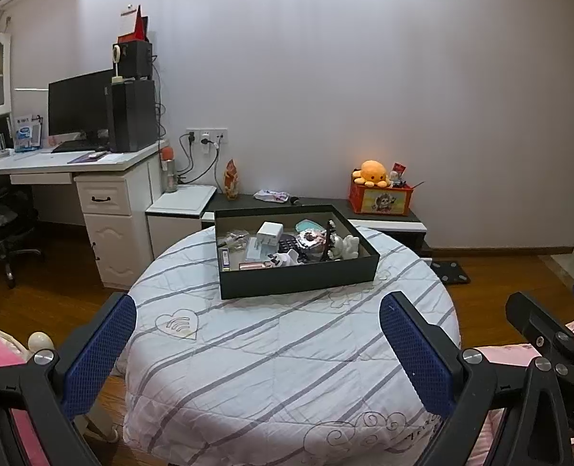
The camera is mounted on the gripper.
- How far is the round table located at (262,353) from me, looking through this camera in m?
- approximately 0.367 m
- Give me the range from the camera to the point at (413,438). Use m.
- approximately 0.284 m
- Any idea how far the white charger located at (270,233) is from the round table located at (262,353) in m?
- approximately 0.247 m
